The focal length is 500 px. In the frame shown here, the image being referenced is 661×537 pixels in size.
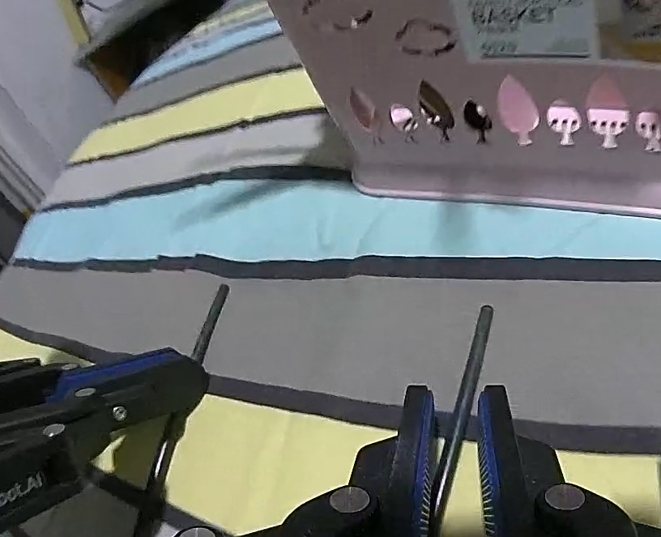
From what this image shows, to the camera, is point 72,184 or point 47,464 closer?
point 47,464

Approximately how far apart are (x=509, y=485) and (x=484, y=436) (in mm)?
16

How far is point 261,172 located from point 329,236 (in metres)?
0.07

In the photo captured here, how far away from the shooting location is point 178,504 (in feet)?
0.51

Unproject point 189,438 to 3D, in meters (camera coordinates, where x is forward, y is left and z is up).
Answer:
(0.168, 0.053, -0.059)

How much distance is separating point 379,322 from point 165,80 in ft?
1.20

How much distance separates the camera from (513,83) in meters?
0.13

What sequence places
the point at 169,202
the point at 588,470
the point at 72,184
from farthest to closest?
the point at 72,184
the point at 169,202
the point at 588,470

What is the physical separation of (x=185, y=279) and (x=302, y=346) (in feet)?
0.27

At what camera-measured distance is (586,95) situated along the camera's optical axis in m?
0.12

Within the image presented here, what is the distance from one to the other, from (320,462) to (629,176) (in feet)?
0.42

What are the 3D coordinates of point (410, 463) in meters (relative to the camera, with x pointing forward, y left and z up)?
(0.090, -0.014, -0.038)

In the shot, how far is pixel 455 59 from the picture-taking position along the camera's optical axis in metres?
0.13

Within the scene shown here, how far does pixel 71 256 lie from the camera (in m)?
0.30

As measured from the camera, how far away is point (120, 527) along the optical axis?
16.0 cm

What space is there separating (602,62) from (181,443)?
18.1 centimetres

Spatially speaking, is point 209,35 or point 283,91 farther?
point 209,35

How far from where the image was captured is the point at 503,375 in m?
0.13

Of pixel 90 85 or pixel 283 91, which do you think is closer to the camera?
pixel 283 91

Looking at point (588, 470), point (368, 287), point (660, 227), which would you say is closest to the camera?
point (588, 470)

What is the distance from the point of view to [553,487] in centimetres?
7.4

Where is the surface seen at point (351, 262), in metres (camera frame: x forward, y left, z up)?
(0.179, -0.007, 0.002)

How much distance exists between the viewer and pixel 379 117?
0.552 ft
